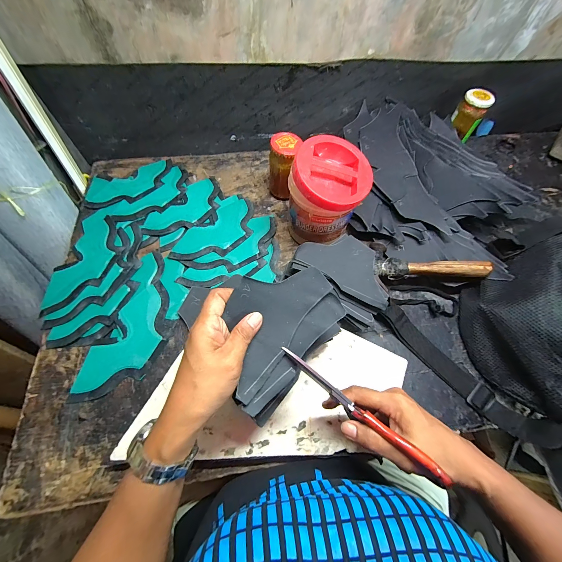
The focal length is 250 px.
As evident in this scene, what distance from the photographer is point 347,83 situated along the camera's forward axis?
1.803 ft

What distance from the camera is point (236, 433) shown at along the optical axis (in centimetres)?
31.8

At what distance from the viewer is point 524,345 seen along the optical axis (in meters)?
0.34

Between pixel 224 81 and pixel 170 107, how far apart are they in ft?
0.45

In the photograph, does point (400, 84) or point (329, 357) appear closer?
point (329, 357)

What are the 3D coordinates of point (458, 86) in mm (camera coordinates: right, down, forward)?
(412, -452, 589)

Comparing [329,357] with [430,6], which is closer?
[329,357]

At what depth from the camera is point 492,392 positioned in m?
0.38

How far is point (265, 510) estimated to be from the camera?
201 mm

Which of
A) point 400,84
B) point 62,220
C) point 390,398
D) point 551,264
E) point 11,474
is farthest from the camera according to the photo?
point 400,84

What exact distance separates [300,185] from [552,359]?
1.311ft

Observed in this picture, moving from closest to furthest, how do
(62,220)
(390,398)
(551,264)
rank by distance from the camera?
(390,398) < (551,264) < (62,220)

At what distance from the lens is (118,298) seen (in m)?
0.41

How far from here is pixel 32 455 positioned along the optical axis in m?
0.32

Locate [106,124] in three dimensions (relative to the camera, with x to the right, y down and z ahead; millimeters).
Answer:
(-396, -355, 573)

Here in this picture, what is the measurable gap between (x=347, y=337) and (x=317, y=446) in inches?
5.86

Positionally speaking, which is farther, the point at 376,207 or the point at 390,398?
the point at 376,207

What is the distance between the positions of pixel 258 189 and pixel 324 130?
255 millimetres

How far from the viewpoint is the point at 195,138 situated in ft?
2.05

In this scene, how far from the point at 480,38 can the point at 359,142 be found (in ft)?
1.01

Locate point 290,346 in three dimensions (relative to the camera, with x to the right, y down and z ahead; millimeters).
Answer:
(10, 68, 266)

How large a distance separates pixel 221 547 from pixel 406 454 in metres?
0.16

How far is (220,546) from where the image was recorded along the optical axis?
0.18 meters
